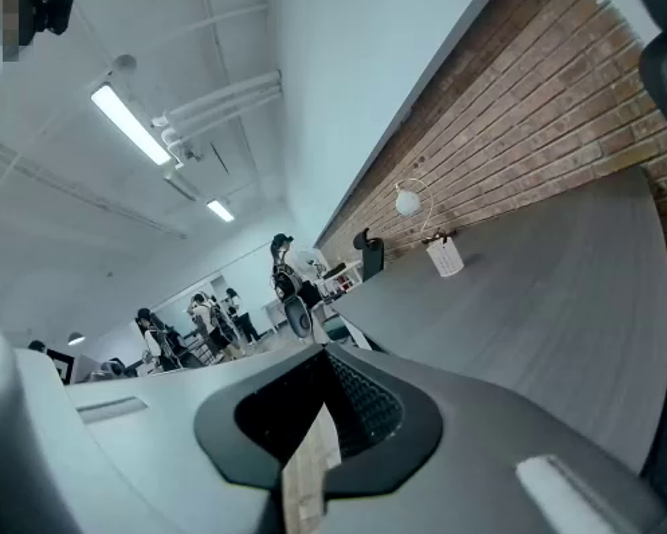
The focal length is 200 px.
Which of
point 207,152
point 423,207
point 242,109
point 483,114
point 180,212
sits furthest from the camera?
point 180,212

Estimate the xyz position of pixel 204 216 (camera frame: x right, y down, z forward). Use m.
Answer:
(-3.156, -1.182, 4.331)

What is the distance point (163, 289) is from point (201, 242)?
67.06 inches

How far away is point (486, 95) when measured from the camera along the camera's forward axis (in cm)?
49.7

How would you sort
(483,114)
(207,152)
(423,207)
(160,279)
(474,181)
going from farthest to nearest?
(160,279)
(207,152)
(423,207)
(474,181)
(483,114)

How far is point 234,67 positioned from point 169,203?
9.497ft

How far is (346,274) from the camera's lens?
2.955 m

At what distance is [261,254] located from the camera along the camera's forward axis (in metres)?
4.969

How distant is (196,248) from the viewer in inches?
184.32

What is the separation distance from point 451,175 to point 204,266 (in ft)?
18.098

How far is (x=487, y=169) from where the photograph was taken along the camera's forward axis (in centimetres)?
69.5

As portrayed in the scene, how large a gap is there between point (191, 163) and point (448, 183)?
3243mm

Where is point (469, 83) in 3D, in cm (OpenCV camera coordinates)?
(54.2, -70.1, 51.7)

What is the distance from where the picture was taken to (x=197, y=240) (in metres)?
4.689

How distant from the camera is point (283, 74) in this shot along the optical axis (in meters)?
1.385

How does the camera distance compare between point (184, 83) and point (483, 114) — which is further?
point (184, 83)

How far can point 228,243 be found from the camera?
481.6 cm

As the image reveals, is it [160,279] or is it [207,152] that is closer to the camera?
[207,152]

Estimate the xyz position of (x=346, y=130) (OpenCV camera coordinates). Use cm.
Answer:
(9.6, -93.0, 120.4)

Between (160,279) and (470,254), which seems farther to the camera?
(160,279)

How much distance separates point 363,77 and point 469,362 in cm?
124.3

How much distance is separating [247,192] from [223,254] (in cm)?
178.2

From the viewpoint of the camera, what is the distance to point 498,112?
19.74 inches
